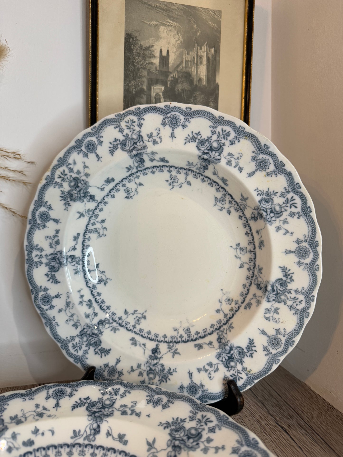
Quick one: depth of the blue and white ceramic plate @ (174, 249)? Measure in mm. Just the number. -> 383
please estimate depth for the black plate easel @ (221, 405)
Measure in mm. Just the number. -> 344
Can the hand, opened 390 mm, get around the blue and white ceramic plate @ (174, 249)? Answer yes or no. -> Yes.
Length of the straight line joining the black plate easel @ (221, 405) and the blue and white ceramic plate @ (174, 249)? Measure in mm. Just the number. -> 139
